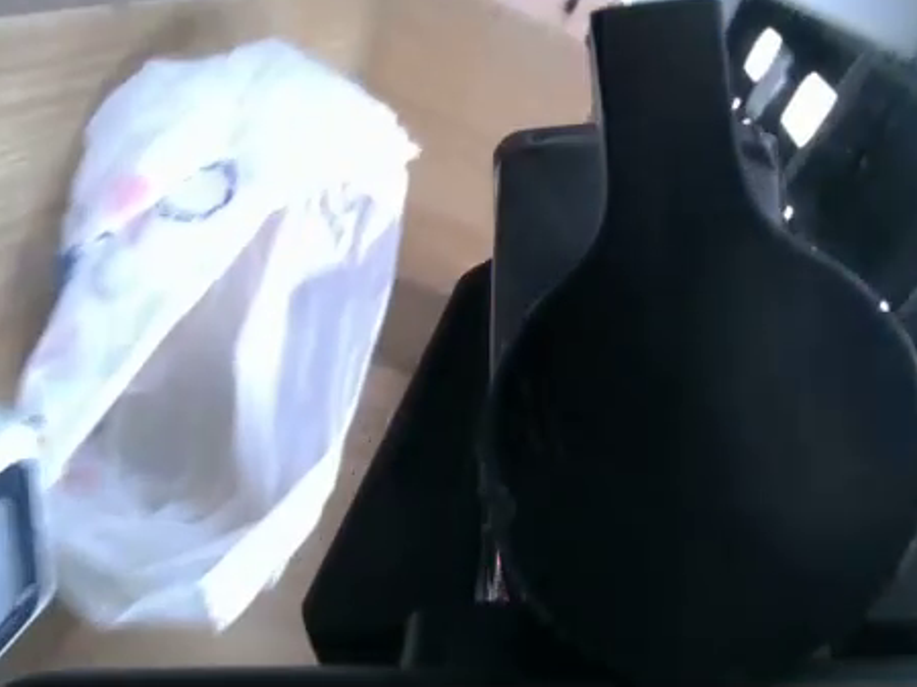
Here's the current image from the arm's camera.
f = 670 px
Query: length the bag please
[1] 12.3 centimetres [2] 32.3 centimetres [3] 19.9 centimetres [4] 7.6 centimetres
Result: 2
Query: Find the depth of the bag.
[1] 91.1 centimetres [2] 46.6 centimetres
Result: 2
